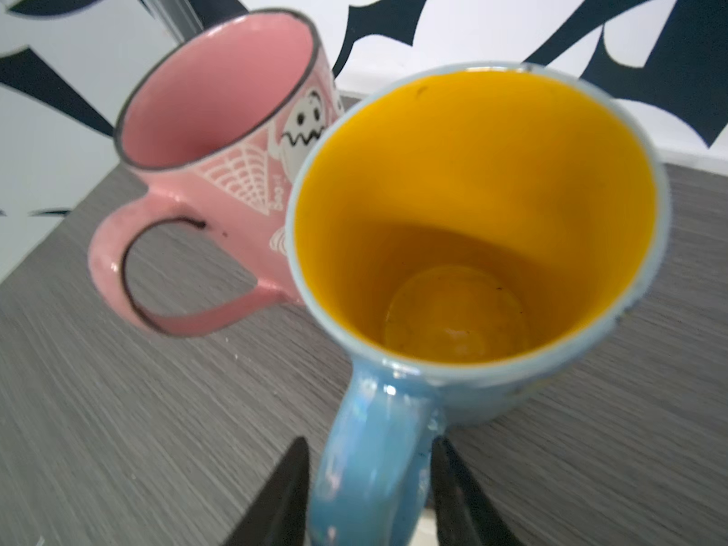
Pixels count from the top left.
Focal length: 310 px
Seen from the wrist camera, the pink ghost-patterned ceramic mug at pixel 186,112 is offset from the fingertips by 82 millimetres left.
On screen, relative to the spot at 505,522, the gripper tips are higher.
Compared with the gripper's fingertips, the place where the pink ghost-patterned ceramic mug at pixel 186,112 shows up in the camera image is higher.
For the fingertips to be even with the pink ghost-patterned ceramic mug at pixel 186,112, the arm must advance 83 millimetres.
